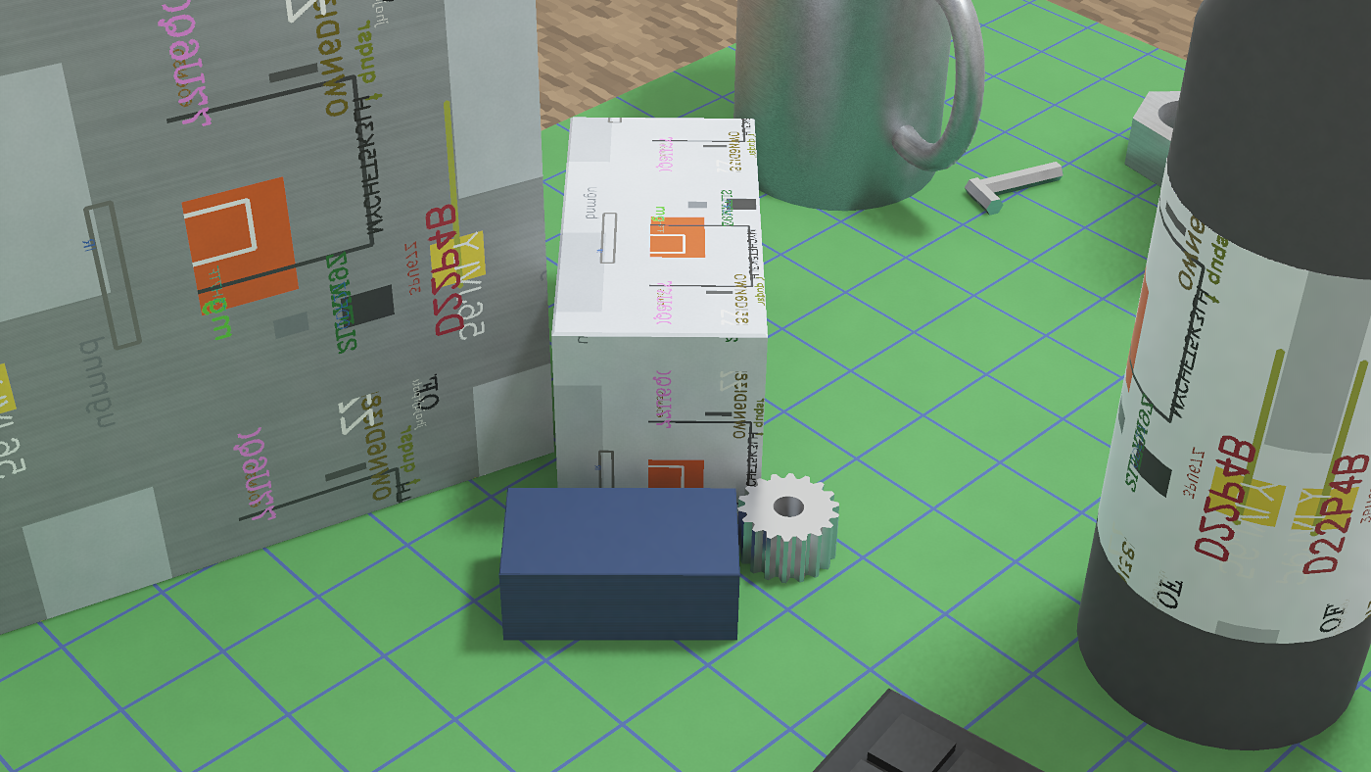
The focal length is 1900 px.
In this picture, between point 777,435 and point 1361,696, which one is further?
point 777,435

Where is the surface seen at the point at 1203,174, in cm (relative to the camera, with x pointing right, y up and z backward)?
(11.3, 4.6, -41.7)

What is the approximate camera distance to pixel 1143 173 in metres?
0.718

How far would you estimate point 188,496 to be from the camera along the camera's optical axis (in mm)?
529

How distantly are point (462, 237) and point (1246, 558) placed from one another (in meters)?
0.223

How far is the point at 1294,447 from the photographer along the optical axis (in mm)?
435

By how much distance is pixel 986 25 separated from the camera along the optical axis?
0.813 m

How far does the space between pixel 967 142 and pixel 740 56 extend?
9.2cm

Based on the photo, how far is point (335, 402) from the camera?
0.535 meters

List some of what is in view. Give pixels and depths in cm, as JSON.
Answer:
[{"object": "box", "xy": [660, 306], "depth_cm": 53.6}, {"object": "block", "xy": [620, 564], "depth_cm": 51.3}]

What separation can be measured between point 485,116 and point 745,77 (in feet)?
0.667

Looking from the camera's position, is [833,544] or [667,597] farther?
[833,544]

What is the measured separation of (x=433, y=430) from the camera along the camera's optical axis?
0.559 metres

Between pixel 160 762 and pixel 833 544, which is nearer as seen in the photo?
pixel 160 762

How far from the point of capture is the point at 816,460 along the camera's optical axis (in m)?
0.587

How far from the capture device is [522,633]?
52.4 centimetres

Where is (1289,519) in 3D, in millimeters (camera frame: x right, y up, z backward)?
(142, -31, -448)

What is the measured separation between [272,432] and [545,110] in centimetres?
179.8
